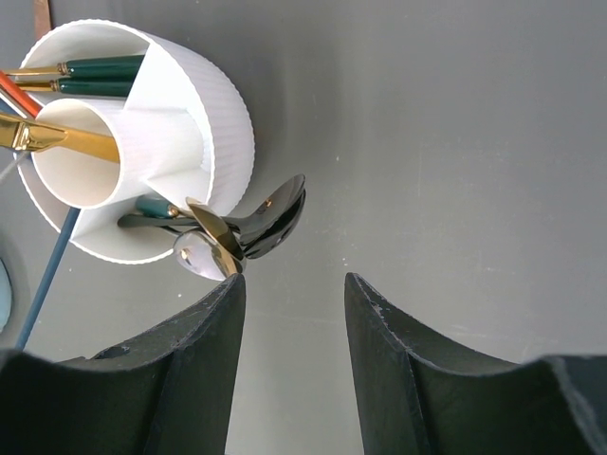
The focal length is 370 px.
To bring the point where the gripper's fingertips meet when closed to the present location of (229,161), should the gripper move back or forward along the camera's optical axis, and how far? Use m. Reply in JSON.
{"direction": "forward", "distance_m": 0.087}

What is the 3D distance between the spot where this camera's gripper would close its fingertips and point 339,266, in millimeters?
172

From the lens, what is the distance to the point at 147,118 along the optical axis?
0.223 metres

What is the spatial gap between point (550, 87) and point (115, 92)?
0.290 metres

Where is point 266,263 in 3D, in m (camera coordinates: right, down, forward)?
(-0.033, 0.030, 0.333)

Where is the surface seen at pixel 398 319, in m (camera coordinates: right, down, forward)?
(0.025, 0.023, 0.097)

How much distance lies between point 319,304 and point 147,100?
211mm

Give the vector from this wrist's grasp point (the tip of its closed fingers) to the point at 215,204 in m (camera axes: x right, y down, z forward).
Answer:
(-0.052, -0.037, 0.088)

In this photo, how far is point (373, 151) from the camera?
28.4 centimetres

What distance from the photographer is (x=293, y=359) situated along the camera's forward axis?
35.5 centimetres

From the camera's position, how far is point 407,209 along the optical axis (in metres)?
0.290

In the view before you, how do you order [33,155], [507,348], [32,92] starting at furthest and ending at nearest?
[507,348] > [32,92] > [33,155]

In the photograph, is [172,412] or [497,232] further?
[497,232]

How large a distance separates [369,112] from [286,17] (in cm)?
9.2

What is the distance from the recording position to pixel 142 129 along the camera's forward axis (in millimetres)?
215

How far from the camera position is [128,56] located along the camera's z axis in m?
0.237

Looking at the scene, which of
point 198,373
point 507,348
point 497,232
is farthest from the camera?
point 507,348

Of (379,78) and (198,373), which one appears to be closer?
(198,373)

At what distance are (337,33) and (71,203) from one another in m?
0.211

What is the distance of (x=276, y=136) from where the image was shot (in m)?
0.298

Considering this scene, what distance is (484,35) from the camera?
246 mm

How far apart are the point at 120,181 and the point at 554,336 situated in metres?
0.331

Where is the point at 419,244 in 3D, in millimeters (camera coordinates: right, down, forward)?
(93, 11, 295)

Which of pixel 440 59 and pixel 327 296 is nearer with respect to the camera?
pixel 440 59

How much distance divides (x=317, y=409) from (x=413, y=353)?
32.9 centimetres

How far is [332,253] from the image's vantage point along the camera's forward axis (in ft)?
1.034

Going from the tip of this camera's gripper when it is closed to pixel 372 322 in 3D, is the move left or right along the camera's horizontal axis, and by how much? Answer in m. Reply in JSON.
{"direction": "right", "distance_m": 0.021}
